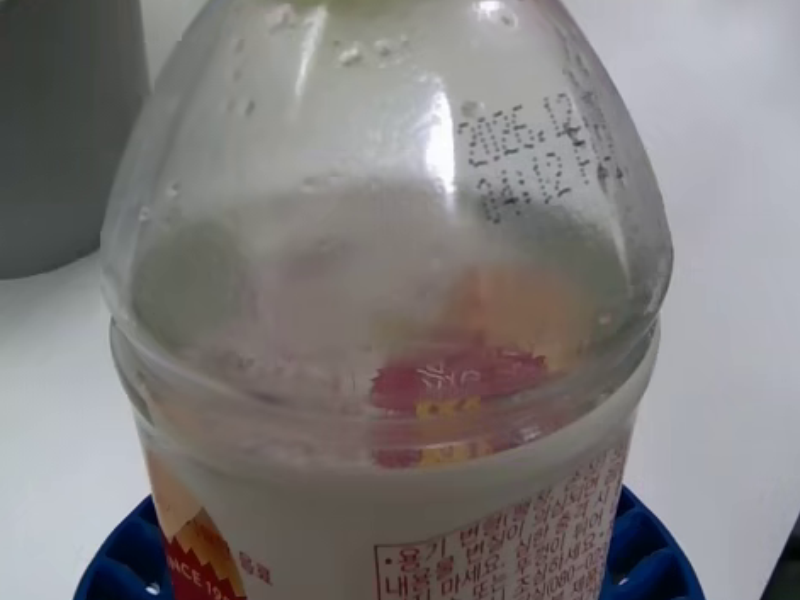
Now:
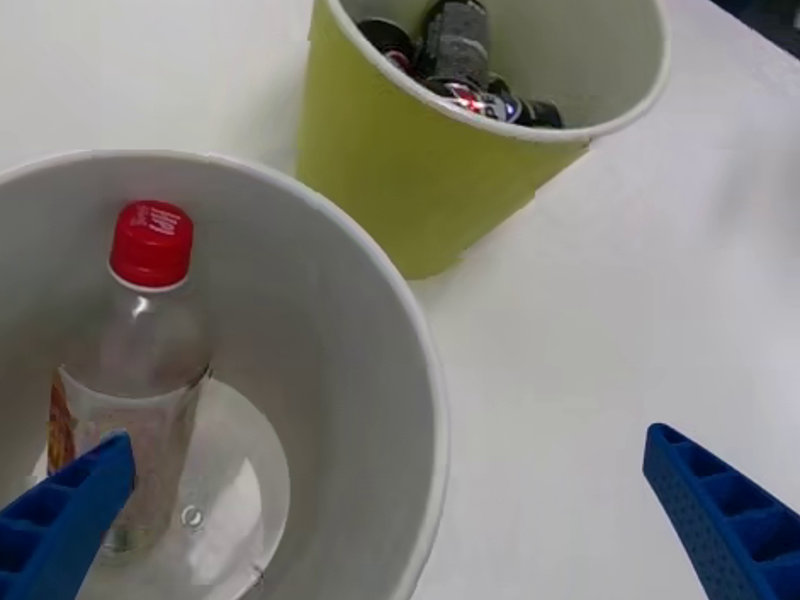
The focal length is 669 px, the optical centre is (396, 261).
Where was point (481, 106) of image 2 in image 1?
out of view
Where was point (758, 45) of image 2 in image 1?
out of view
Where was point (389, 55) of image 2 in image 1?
out of view
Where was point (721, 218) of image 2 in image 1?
out of view
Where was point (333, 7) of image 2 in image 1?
out of view
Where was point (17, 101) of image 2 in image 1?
out of view
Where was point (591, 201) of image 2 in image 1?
out of view
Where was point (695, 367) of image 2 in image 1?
[654, 134]
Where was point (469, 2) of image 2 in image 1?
out of view
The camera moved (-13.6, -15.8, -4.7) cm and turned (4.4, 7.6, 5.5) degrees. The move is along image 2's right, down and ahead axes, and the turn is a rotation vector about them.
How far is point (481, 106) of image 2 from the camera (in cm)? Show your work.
In image 1: out of view, so can't triangulate
Estimated depth ≈ 37.6 cm
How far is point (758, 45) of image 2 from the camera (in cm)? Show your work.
In image 1: out of view, so can't triangulate
Estimated depth ≈ 77.1 cm
